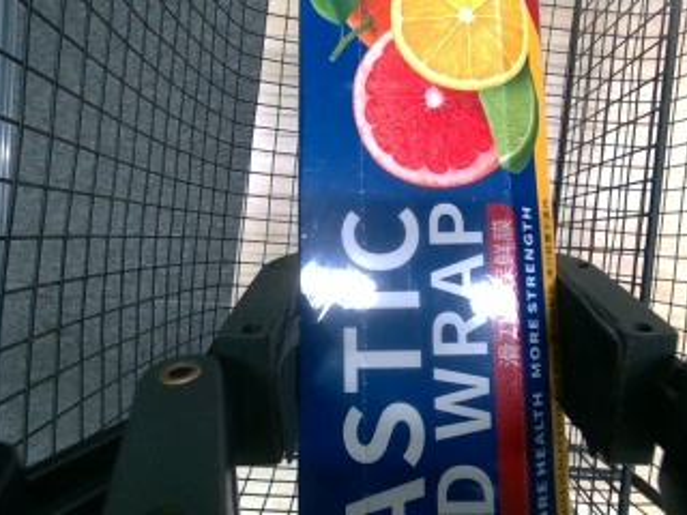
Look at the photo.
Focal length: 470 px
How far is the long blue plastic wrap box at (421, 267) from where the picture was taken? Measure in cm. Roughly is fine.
About 7 cm.
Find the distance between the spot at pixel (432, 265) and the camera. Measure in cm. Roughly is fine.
About 7 cm.
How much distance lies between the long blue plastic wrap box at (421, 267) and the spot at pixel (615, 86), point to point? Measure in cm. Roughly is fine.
About 30 cm.
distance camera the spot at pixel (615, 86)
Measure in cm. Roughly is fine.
About 29 cm.
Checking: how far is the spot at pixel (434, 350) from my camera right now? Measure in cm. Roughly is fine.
About 7 cm.
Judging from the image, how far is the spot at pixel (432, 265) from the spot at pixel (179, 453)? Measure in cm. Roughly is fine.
About 4 cm.
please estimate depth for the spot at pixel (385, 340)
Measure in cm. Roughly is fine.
About 7 cm.
